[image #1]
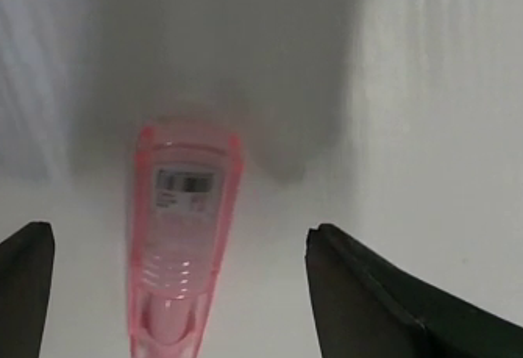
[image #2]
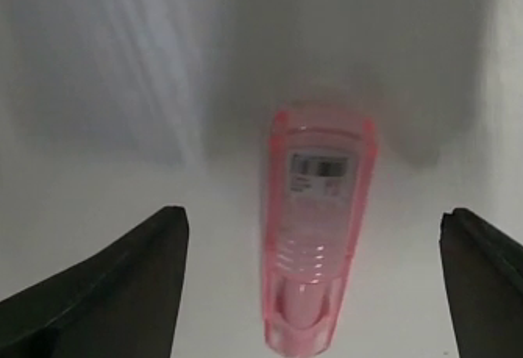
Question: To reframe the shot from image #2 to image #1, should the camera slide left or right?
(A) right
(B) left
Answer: A

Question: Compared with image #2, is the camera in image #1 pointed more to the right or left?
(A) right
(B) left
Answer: A

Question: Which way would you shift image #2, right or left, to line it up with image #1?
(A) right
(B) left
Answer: B

